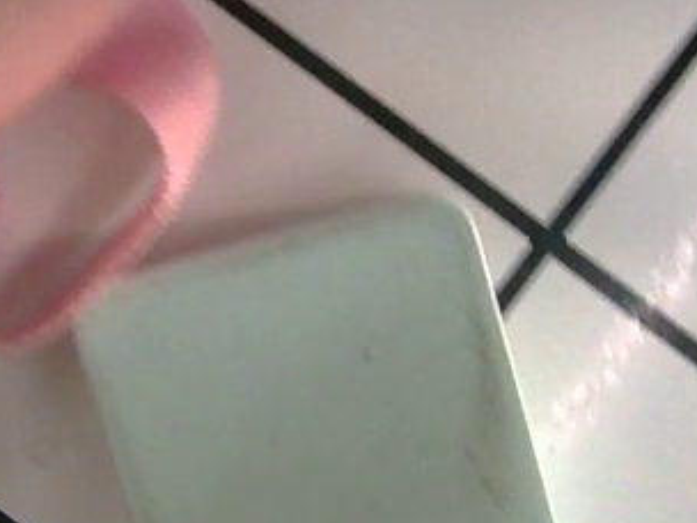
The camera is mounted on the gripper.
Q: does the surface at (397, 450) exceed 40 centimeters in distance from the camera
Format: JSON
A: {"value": false}
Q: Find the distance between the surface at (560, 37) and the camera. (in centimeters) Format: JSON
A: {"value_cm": 16.6}
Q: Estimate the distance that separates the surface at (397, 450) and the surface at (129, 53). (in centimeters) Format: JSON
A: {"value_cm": 8.5}
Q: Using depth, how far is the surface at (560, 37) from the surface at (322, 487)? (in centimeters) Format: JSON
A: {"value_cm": 9.0}
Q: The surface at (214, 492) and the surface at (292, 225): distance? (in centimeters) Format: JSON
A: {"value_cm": 5.0}
